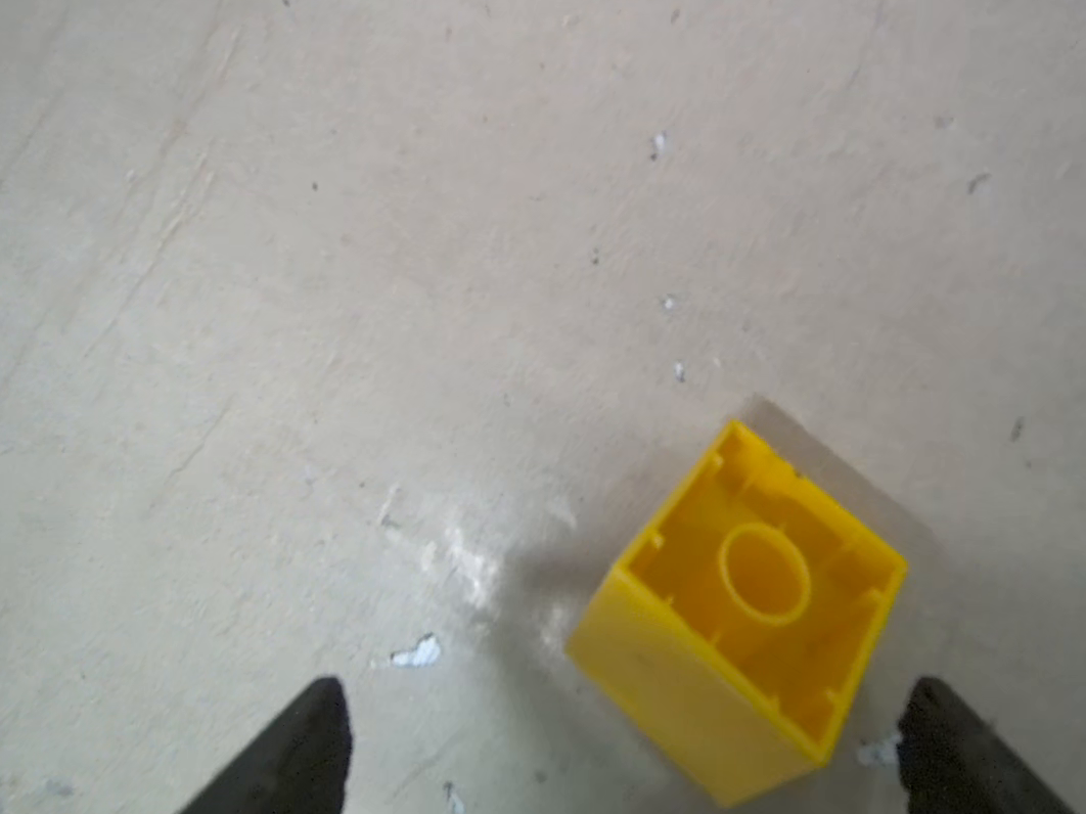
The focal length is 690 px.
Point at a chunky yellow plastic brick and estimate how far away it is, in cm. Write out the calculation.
Position in the image: (739, 620)
Opposite edges: (655, 743), (844, 508)
Size in the image = sqrt((844 - 655)**2 + (743 - 508)**2) = 302 px
True size ~ 4.1 cm
Depth = focal length * true size / size in the image = 690 * 4.1 / 302 = 9.4 cm
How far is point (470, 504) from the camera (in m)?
0.122
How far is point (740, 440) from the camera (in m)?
0.102
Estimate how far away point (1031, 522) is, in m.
0.101
